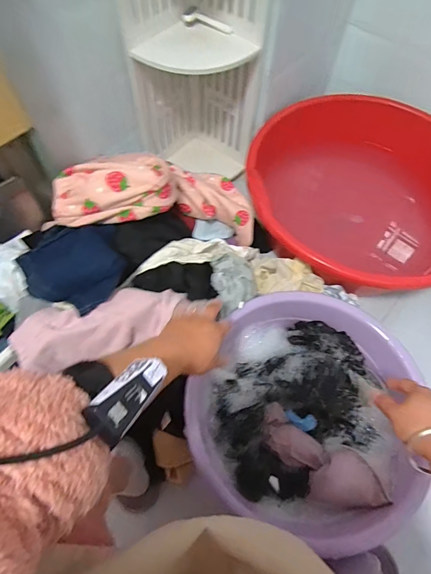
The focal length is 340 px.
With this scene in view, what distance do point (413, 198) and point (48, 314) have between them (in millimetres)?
853

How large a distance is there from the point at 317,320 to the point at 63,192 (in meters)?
0.543

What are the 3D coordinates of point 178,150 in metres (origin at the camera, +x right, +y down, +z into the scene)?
(-0.114, -0.416, 1.037)

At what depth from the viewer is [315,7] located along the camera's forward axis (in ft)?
2.599

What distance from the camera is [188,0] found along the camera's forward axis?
743 mm

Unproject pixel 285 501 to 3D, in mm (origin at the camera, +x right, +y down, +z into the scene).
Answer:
(117, 361, 570)

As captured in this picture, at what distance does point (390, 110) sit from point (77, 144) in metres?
0.740

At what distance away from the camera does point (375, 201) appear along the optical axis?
2.873ft

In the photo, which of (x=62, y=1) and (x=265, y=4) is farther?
(x=265, y=4)

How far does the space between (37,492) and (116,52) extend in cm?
80.1

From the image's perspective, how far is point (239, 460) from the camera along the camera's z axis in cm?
59.4

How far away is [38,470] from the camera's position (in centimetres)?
20.8

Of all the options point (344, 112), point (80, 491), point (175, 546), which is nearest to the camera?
point (80, 491)

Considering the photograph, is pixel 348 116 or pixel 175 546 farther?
pixel 348 116

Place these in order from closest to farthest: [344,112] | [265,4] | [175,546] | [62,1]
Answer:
[175,546]
[62,1]
[265,4]
[344,112]

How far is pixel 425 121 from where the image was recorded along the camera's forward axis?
0.790 metres

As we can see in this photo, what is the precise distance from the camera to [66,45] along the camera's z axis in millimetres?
656

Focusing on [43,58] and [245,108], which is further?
[245,108]

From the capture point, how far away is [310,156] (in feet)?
2.846

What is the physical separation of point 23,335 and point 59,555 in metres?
0.340

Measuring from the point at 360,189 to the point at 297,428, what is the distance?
61.7cm

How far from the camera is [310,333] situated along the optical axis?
2.282 feet

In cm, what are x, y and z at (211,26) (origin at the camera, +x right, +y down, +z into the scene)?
(-0.9, -57.4, 74.9)
